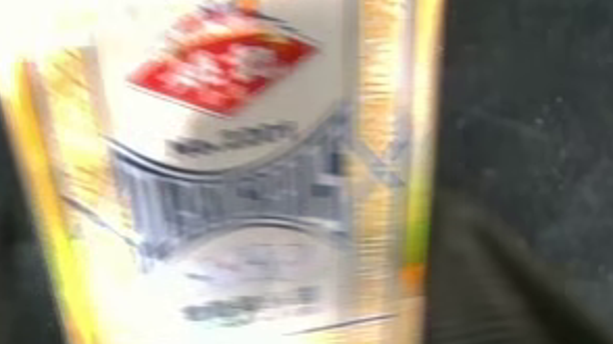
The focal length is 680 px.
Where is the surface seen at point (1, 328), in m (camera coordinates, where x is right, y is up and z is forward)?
(-0.059, -0.031, 0.122)

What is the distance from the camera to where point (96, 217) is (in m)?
0.095

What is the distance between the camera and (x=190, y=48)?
0.288ft

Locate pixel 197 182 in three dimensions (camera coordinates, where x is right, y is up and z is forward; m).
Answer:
(-0.016, -0.001, 0.096)

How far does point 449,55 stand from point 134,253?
0.063 m

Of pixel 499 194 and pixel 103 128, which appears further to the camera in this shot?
pixel 499 194

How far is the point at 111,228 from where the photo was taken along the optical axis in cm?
9.6

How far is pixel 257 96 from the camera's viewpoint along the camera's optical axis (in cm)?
9.3

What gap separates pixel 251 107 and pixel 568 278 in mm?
94

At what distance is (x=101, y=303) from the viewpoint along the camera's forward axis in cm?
10.1

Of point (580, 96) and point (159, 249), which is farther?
point (580, 96)

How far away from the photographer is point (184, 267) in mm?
102

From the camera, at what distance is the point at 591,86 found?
13.4cm

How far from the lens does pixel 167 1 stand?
0.084 meters

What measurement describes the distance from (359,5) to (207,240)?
39mm

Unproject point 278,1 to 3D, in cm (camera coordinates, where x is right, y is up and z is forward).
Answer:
(-0.4, 2.1, 8.8)

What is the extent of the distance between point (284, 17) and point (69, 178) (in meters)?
0.036

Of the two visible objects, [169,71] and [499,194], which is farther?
[499,194]

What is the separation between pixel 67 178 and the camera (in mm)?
91

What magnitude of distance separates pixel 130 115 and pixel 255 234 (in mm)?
27

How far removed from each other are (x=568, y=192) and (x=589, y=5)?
37 mm
